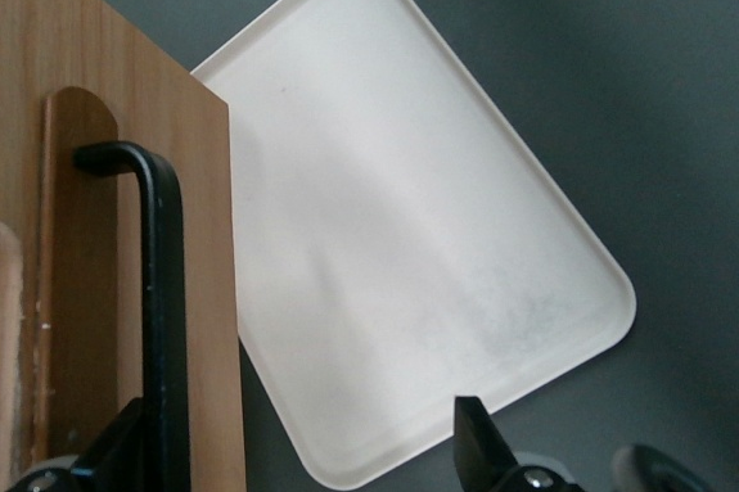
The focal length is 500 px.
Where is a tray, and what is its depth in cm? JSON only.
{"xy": [418, 266], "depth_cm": 38.3}
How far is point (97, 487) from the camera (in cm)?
10.5
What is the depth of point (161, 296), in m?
0.14
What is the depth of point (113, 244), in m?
0.17
